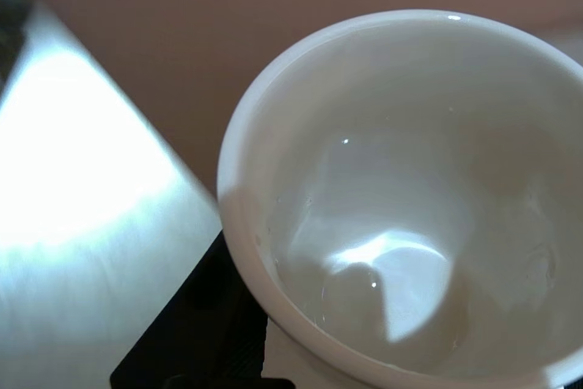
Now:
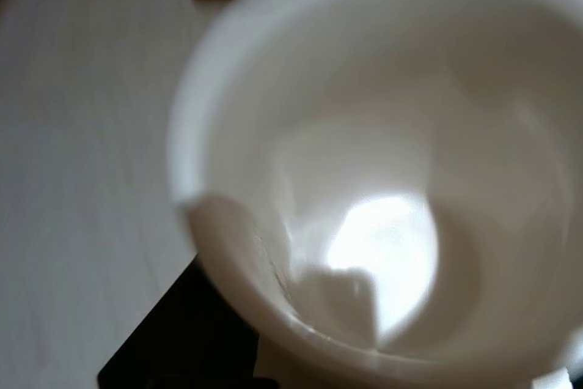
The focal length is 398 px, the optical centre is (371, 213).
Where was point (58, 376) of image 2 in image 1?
out of view
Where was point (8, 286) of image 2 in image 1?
out of view
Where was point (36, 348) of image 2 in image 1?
out of view
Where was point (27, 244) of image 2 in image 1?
out of view
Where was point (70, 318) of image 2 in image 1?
out of view
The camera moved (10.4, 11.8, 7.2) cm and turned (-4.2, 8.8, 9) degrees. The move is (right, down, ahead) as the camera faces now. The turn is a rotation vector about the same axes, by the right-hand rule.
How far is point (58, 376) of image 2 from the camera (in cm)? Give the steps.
Same point in image 1: out of view, so can't triangulate
Estimated depth ≈ 15.9 cm
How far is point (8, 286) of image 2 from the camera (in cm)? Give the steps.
Same point in image 1: out of view, so can't triangulate
Estimated depth ≈ 17.5 cm
